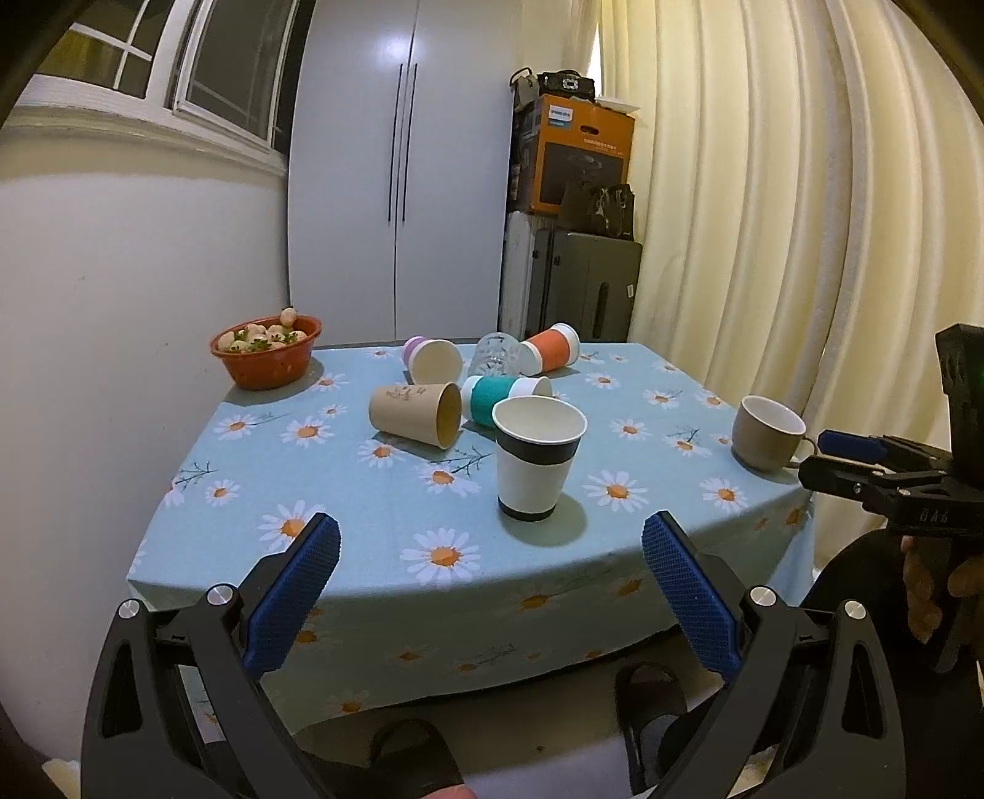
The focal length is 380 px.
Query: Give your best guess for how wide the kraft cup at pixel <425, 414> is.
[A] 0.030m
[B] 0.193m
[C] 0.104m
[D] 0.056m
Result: D
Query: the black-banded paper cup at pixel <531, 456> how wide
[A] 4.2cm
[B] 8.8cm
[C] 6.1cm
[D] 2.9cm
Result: C
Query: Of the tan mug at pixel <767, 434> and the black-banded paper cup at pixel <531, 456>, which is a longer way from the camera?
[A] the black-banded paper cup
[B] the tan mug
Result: B
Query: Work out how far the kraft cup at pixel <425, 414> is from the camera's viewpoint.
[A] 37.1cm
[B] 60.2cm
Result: A
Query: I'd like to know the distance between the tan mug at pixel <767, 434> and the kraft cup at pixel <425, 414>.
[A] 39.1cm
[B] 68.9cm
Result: A
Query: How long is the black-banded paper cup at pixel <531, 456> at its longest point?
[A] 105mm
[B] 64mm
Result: A
